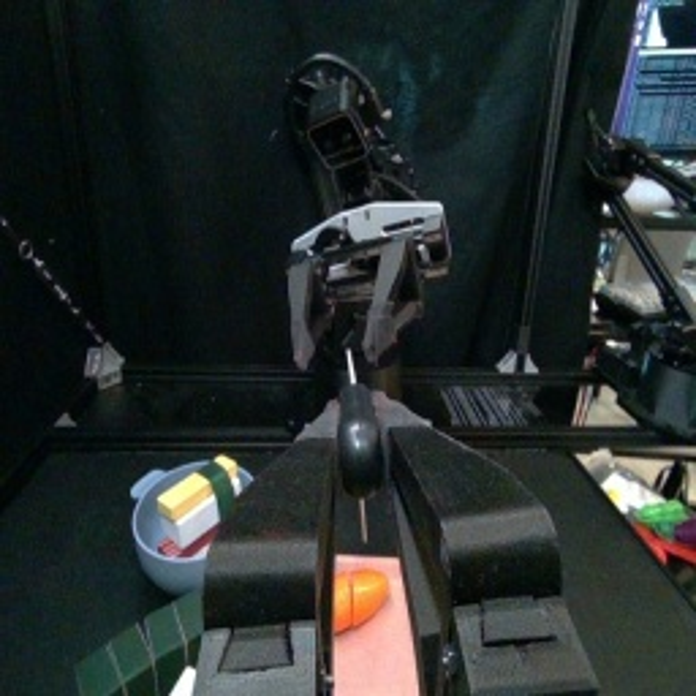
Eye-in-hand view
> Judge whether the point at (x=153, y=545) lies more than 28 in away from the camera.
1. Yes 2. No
2.
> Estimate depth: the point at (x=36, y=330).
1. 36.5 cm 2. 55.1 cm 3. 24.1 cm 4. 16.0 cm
2.
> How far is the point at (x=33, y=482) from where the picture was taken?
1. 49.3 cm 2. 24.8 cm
1.
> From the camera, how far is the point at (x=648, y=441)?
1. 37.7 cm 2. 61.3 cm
2.
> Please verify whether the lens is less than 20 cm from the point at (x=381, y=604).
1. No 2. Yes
1.
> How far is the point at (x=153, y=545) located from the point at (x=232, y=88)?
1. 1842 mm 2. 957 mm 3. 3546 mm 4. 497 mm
4.
